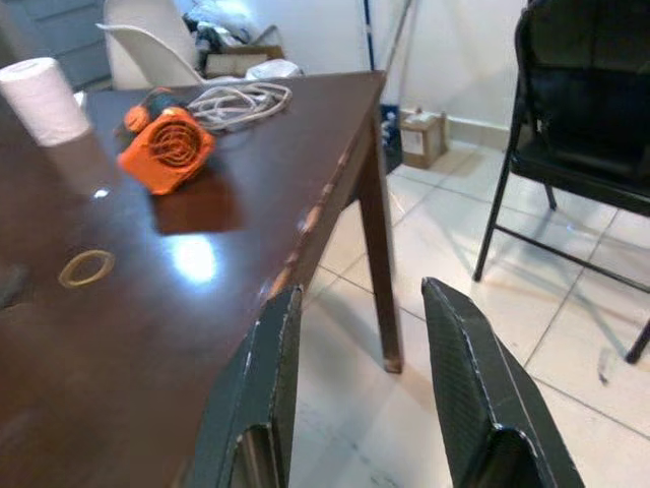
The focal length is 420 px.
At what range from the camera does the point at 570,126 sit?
2.776 ft

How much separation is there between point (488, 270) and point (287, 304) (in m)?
1.182

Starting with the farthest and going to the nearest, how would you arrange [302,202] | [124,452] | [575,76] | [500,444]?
[575,76] > [302,202] > [124,452] > [500,444]

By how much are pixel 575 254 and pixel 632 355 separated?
0.344m

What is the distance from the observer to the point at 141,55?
1002mm

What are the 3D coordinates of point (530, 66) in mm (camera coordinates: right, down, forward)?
(407, -350, 811)

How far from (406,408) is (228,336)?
75.7 centimetres

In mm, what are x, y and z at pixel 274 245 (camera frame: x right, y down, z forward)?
(-42, 2, 336)

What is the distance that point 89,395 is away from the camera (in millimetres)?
254

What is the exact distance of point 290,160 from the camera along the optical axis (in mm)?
437

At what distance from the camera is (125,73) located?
1089 millimetres

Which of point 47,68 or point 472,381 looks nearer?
point 472,381

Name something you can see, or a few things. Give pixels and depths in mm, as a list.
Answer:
- counter leg (378, 244): 745 mm
- white chair (147, 46): 953 mm
- white paper roll (44, 99): 563 mm

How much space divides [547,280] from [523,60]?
596 mm

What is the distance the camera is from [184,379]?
25.3 cm

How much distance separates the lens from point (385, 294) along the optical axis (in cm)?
80.8

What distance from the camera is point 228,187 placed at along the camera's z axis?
16.31 inches

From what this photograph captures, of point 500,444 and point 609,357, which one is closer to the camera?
point 500,444
